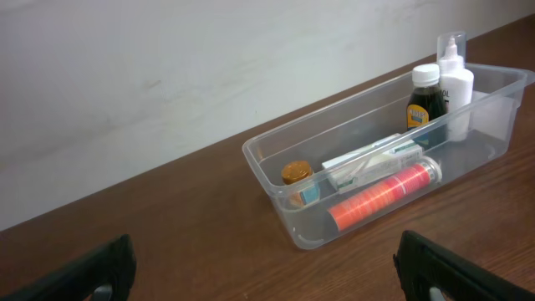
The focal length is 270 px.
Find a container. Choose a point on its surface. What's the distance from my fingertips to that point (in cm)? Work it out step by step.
Where the fingertips would meet: pixel (264, 247), depth ~ 9.5 cm
Container: pixel (361, 119), depth ~ 39.3 cm
Forward = object depth - fingertip depth = 39.3 - 9.5 = 29.8 cm
Right of the fingertips ~ 13.8 cm
Down from the fingertips ~ -8.0 cm
Distance = sqrt(forward**2 + right**2 + down**2) = sqrt(29.8**2 + 13.8**2 + (-8.0)**2) = 33.8 cm
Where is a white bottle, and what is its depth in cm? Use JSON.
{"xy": [456, 76], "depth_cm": 34.1}
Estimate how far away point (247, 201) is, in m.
0.42
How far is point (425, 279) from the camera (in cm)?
7.9
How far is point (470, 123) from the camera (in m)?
0.29
